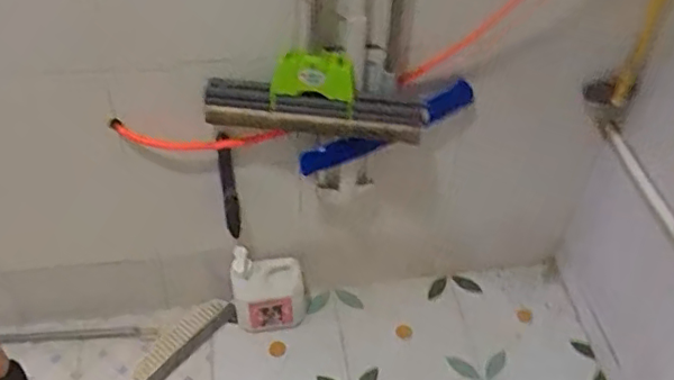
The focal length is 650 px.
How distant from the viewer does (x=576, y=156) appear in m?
1.337

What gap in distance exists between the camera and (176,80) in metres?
1.100

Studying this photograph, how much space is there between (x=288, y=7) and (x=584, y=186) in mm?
752

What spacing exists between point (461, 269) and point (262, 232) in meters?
0.485

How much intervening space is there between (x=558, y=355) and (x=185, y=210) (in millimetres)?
864

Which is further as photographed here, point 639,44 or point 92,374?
point 92,374

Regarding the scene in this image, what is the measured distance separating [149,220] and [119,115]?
25.8 cm

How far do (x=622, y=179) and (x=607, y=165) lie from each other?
0.134 feet

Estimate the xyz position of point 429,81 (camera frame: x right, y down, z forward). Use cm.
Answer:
(15.9, -18.6, 112.3)

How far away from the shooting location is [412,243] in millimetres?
1530

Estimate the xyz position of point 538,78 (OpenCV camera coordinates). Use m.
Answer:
(0.379, -0.210, 1.231)

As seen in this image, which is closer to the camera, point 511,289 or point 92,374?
point 92,374

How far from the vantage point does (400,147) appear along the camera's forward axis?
1.383m

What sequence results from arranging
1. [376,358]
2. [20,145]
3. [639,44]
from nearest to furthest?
[639,44] < [20,145] < [376,358]

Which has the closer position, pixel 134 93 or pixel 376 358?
pixel 134 93

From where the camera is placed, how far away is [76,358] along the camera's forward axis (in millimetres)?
1416

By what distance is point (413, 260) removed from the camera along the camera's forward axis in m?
1.541

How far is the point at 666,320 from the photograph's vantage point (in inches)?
53.99

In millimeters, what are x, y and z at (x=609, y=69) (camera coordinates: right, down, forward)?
(476, -211, 1144)

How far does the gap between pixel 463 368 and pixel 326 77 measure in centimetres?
74.9

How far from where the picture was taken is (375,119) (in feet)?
3.513

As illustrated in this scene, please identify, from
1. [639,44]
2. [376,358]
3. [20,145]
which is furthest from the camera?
[376,358]

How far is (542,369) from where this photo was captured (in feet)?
4.634
